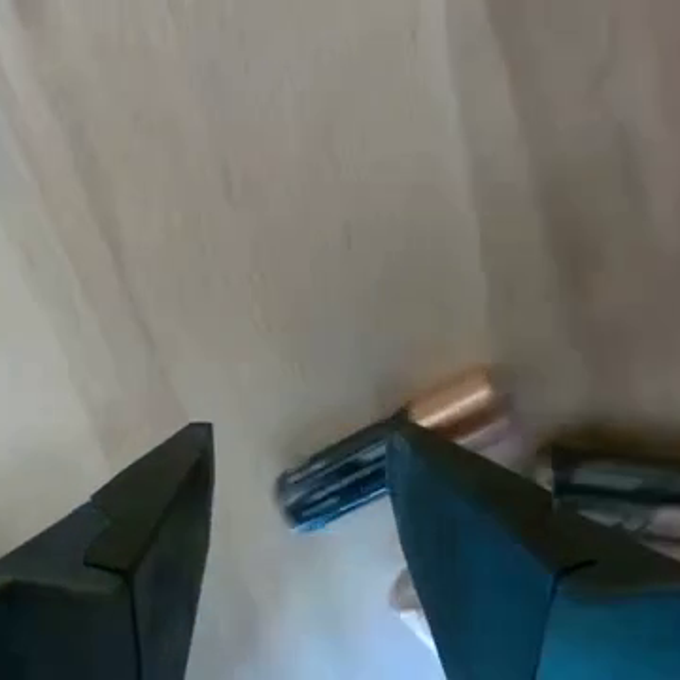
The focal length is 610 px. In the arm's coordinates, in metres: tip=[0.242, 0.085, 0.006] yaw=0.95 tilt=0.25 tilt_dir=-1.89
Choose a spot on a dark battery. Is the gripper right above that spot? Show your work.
Dark battery: pixel (310, 495)
Spot straight below the gripper: (324, 401)
Error right in the image ≈ -0.001 m
Error up in the image ≈ -0.021 m
Image right, in the arm's axes = (cos(yaw), sin(yaw)) = (cos(0.95), sin(0.95)) = (0.582, 0.813)
Image up, in the arm's axes = (-sin(yaw), cos(yaw)) = (-0.813, 0.582)
Move = error right · image right + error up · image up = -0.001 · (0.582, 0.813) + (-0.021) · (-0.813, 0.582) = (0.016, -0.013) m
Target = tip + move = (0.242, 0.085) + (0.016, -0.013) = (0.258, 0.072) m
Distance to move = √(0.016² + (-0.013)²) = 0.021 m
Lined up (within 0.02 m)? 0.021 ≥ 0.02, so no
